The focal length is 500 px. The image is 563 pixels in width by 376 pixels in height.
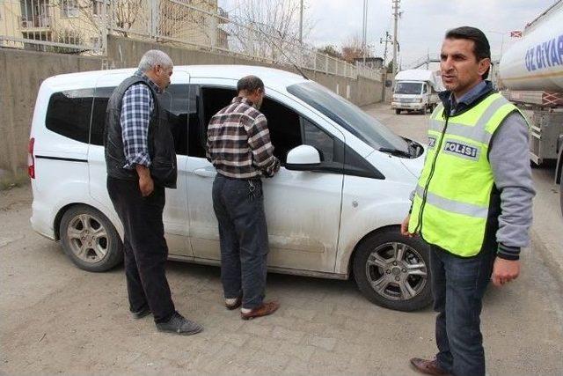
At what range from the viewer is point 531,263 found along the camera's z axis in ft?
16.3

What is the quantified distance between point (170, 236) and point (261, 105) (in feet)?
4.37

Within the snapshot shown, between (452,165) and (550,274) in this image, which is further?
(550,274)

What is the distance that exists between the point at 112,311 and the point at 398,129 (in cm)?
1756

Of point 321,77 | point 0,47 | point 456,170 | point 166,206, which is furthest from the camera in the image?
point 321,77

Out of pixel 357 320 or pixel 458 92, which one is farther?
pixel 357 320

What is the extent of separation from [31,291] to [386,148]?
3147 millimetres

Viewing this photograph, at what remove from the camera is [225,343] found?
3.36m

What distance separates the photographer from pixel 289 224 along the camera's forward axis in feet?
12.6

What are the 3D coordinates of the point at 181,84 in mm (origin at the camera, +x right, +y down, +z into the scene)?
(-814, -839, 4082)

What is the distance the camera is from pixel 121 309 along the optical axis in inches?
152

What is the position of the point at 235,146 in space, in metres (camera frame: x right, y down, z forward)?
(-0.32, -0.28, 3.42)

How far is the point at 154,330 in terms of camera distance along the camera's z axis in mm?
3529

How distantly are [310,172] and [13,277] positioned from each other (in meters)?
2.83

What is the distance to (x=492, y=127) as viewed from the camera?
216 cm

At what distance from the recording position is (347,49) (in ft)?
231

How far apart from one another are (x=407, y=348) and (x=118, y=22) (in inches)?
354

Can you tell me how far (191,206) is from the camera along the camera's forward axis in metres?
4.03

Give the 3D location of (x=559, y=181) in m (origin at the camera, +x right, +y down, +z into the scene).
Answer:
(4.32, -0.10, 7.80)

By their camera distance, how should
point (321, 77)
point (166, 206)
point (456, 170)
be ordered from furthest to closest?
point (321, 77)
point (166, 206)
point (456, 170)

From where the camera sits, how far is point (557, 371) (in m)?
3.08

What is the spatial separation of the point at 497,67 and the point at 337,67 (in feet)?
55.0

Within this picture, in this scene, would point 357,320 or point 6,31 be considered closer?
point 357,320
